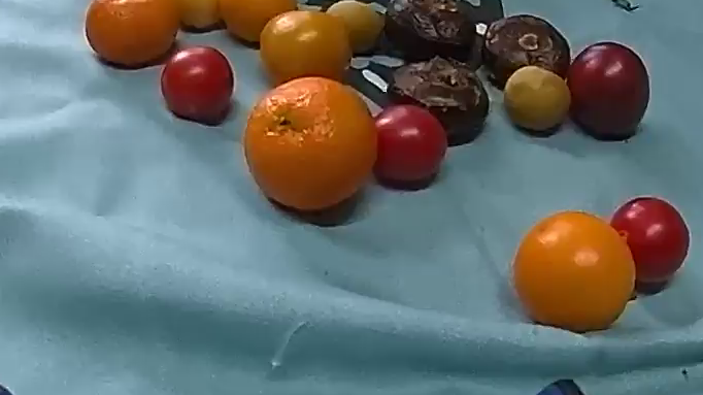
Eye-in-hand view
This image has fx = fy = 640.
With respect to the red tomato located at <659, 235>, is the big orange located at <309, 133> on the right or the left as seen in the photo?
A. right B. left
-> B.
Image-space vertical direction needed to move the big orange located at <309, 133> onto the red tomato located at <659, 235>: up or down?
A. up B. down
-> B.
At a 0.08 m opening, is the big orange located at <309, 133> too wide for the gripper fingers?
A. No B. Yes
-> A.
